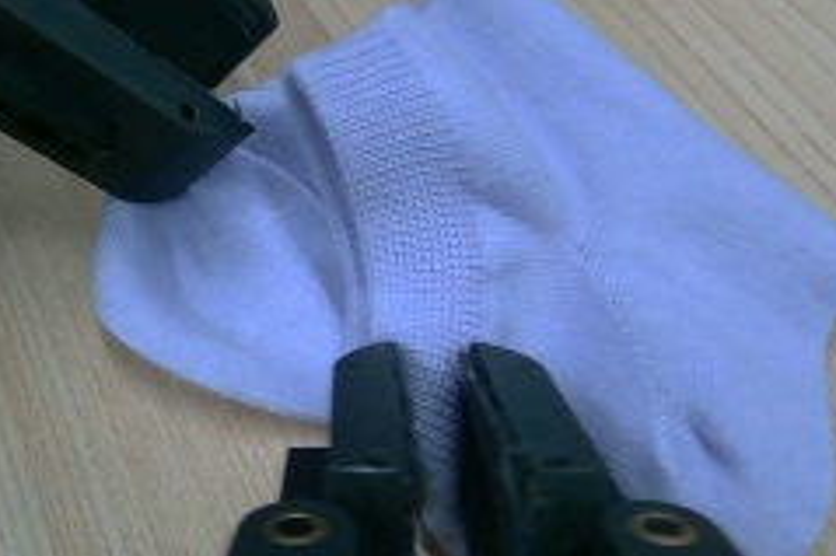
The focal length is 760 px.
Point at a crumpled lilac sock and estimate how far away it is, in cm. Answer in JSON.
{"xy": [536, 274], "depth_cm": 10.0}
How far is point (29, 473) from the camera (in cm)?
11.7
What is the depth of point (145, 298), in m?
0.113
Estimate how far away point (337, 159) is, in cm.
9.3
